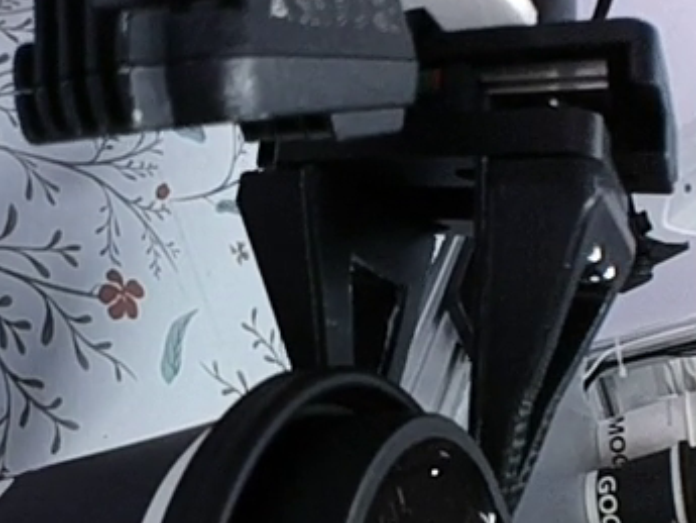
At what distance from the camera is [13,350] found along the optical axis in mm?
175

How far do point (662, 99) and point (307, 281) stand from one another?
3.20 inches

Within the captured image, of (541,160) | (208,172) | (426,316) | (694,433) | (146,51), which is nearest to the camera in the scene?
(146,51)

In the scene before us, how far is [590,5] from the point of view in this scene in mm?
600

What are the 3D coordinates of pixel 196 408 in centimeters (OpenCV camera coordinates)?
(-5.2, 5.2, 23.3)

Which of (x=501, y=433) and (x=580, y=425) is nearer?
(x=501, y=433)

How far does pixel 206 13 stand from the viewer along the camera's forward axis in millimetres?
62

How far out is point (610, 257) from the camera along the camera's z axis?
142 millimetres

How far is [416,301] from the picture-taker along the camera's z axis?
18.9 cm

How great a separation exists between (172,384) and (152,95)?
0.175 metres

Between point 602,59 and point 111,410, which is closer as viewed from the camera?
point 602,59

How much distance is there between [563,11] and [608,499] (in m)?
0.607

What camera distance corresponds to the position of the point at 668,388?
0.780 meters

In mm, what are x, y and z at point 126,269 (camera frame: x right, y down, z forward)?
(-74, 3, 220)

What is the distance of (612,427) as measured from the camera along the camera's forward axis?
29.45 inches

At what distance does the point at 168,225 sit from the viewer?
0.244 m

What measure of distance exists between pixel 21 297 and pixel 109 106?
13.6 cm

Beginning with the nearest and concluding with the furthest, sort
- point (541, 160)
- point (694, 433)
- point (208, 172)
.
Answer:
point (541, 160) → point (208, 172) → point (694, 433)

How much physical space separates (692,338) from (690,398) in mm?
67

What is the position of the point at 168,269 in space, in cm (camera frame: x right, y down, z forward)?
(-6.4, 0.3, 23.8)

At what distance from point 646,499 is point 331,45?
0.666 metres

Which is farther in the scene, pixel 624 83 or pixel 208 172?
pixel 208 172

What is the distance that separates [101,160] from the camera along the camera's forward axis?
22.3 cm
